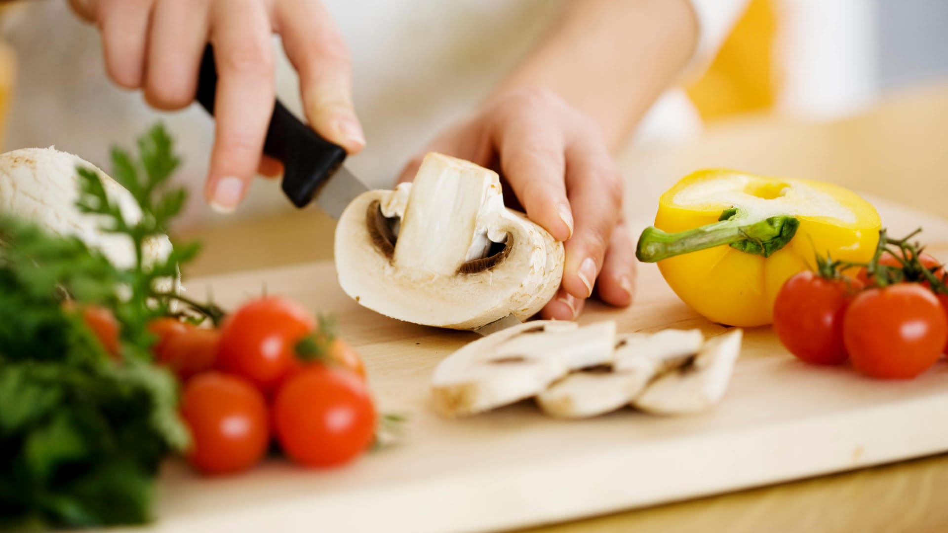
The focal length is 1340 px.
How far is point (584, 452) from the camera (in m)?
0.353
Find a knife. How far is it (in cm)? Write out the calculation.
Location: (307, 161)
Endpoints: (202, 70), (500, 329)
Size in pixels = √((500 − 202)² + (329 − 70)²) = 395 px
Actual size ≈ 13.5 cm
Distance from the camera = focal length × actual size / size in pixels = 1340 × 13.5 / 395 = 45.8 cm
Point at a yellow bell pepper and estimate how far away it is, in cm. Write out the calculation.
Location: (752, 238)
Endpoints: (638, 257), (877, 217)
Size in pixels = √((877 − 638)² + (257 − 217)²) = 242 px
Actual size ≈ 7.9 cm
Distance from the camera = focal length × actual size / size in pixels = 1340 × 7.9 / 242 = 43.7 cm
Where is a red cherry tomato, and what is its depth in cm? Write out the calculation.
Location: (323, 416)
Endpoints: (279, 391), (371, 443)
Size in pixels = √((371 − 279)² + (443 − 391)²) = 106 px
Actual size ≈ 2.7 cm
Distance from the camera = focal length × actual size / size in pixels = 1340 × 2.7 / 106 = 34.1 cm
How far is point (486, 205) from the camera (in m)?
0.434
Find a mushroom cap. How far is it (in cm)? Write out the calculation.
Location: (445, 290)
Endpoints: (336, 260), (558, 283)
Size in pixels = √((558 − 336)² + (283 − 260)²) = 223 px
Actual size ≈ 7.3 cm
Distance from the camera = focal length × actual size / size in pixels = 1340 × 7.3 / 223 = 43.9 cm
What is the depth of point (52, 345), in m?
0.350
